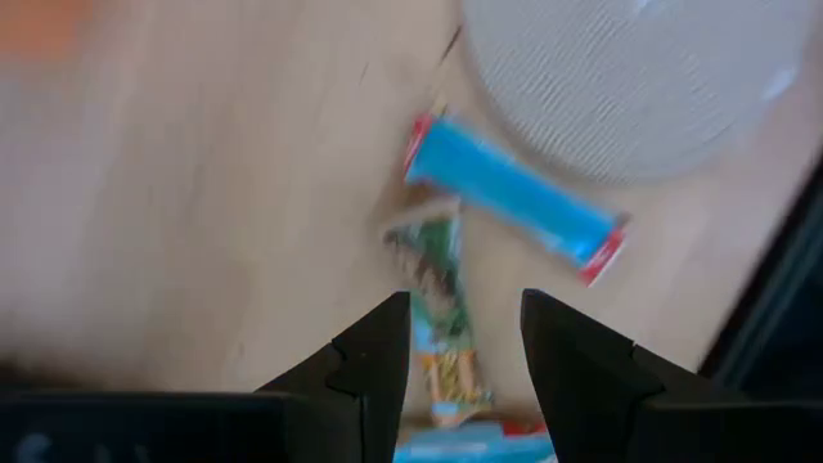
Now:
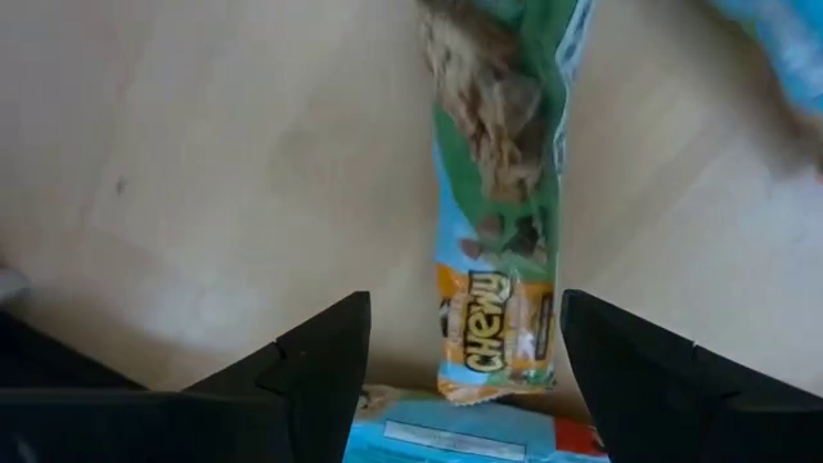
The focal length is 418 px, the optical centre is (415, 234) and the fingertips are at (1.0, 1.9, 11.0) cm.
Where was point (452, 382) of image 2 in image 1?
[440, 415]
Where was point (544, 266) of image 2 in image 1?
[468, 341]
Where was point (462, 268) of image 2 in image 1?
[427, 353]
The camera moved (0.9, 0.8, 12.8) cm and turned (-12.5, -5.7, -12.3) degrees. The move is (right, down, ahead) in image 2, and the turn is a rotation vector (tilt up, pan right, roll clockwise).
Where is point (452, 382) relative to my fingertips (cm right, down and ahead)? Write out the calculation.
Match in image 1: (440, 415)
Lens distortion: small
Without the rotation = (440, 415) rotated by (12.5, 5.7, 12.3) degrees = (451, 321)
Parallax in y = 321 - 382 = -61 px
Pixels from centre = 321 - 234 = 87 px
Depth = (focal length · move down - pixels from centre · move ahead) / parallax = (418 · 0.8 - 87 · 12.8) / (-61) = (334.4 - 1113.6) / (-61) = -779.2 / (-61) = 12.8 cm
Right of the camera = (x - centre x) · depth / focal length = (452 - 415) · 12.8 / 418 = 1.1 cm
Down from the camera = (y - centre y) · depth / focal length = (382 - 234) · 12.8 / 418 = 4.5 cm
From the fingertips = (right, down, depth) - fingertips = (1.1, 4.5, 12.8) - (1.0, 1.9, 11.0) = (0.1, 2.6, 1.8) cm
Would closing now pinch that exact spot? no
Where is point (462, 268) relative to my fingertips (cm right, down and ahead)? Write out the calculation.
Match in image 1: (427, 353)
Lens distortion: small, but there's too little parallax to triangulate reliably
Depth by eye ≈ 11.9 cm
Right of the camera = (x - centre x) · depth / focal length = (462 - 415) · 11.9 / 418 = 1.3 cm
Down from the camera = (y - centre y) · depth / focal length = (268 - 234) · 11.9 / 418 = 1.0 cm
From the fingertips = (right, down, depth) - fingertips = (1.3, 1.0, 11.9) - (1.0, 1.9, 11.0) = (0.3, -0.9, 0.9) cm
Would closing now pinch that exact spot? maybe
